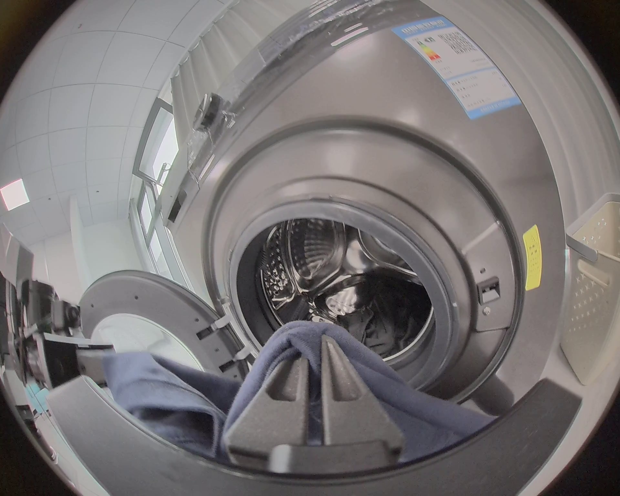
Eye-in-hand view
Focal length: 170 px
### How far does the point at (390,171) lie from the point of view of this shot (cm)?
12.0

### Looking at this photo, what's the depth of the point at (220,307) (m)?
0.308

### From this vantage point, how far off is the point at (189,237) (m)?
0.285

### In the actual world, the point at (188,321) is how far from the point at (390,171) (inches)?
14.4

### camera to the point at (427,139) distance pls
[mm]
95

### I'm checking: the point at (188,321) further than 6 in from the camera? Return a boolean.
true

